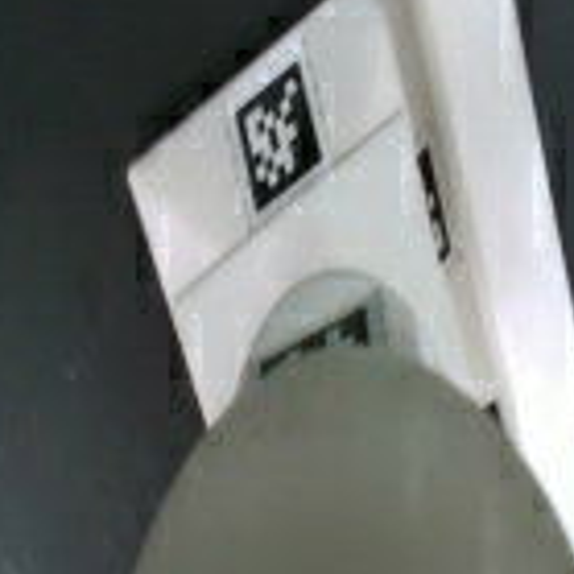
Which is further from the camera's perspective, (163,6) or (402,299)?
(163,6)

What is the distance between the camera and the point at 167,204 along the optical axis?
0.193 m

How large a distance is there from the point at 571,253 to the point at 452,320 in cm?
8.5

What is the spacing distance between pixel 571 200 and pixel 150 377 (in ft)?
0.454

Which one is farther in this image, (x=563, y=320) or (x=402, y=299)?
(x=563, y=320)

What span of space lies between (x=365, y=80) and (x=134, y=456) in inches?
4.01

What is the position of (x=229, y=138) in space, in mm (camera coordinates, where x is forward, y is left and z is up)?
(189, 17, 24)

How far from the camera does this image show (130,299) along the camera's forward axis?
20.8 centimetres

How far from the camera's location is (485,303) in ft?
0.616

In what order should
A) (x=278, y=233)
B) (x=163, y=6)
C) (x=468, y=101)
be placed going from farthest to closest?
(x=163, y=6), (x=468, y=101), (x=278, y=233)

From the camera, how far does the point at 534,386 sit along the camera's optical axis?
0.183 m

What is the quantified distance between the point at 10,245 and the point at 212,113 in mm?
68

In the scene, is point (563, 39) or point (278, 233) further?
point (563, 39)

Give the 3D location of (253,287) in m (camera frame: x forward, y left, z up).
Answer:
(0.143, 0.007, 0.000)

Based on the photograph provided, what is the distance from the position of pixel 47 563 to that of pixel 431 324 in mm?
144

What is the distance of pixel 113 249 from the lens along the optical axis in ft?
0.674

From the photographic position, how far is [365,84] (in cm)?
18.3

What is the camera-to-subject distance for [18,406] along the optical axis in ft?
0.697

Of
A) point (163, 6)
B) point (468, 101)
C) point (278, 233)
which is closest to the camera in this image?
point (278, 233)

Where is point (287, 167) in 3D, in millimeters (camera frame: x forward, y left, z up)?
(183, 0, 19)

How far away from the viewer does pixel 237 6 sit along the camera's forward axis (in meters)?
0.195

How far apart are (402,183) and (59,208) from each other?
113mm

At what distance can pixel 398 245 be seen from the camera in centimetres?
14.2
